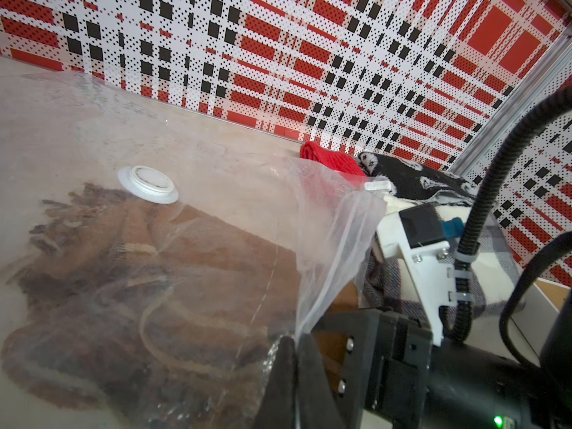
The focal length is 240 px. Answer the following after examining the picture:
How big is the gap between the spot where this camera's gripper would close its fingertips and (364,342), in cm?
5.4

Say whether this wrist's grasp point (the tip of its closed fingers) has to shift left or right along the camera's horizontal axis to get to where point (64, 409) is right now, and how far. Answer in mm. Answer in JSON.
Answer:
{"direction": "left", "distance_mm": 141}

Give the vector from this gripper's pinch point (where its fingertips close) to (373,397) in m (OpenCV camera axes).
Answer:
(0.042, 0.039, 0.029)

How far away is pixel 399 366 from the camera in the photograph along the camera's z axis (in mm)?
124

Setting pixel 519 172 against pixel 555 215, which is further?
pixel 519 172

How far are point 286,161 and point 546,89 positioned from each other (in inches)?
28.02

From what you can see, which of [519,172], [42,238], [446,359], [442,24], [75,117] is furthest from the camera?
[519,172]

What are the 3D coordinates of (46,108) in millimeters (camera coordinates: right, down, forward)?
(-340, -141, 352)

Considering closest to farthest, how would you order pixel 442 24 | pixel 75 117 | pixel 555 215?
pixel 75 117
pixel 442 24
pixel 555 215

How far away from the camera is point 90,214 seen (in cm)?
24.6

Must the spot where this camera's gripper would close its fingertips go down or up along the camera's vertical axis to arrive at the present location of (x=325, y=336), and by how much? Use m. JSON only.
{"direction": "down", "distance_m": 0.024}

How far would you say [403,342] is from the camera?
129 mm

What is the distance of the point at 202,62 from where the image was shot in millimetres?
487

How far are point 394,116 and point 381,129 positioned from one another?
0.148ft

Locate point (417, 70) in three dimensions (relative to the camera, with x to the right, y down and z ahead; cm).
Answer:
(32.1, -32.9, 57.2)

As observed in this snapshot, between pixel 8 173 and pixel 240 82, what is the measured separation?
0.403 m

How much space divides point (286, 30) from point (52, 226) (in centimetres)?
48.2

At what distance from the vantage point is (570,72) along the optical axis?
55.8 centimetres

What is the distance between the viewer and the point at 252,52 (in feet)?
1.609

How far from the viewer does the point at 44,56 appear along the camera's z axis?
43.4 cm

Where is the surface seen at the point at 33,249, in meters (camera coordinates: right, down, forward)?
(-0.210, 0.027, 0.207)

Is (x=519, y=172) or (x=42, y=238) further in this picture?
(x=519, y=172)

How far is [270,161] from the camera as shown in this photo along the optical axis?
1.509 ft

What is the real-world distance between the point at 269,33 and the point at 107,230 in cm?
44.4

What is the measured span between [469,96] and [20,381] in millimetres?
913

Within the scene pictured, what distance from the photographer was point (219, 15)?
441 mm

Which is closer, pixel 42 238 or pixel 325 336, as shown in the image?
pixel 325 336
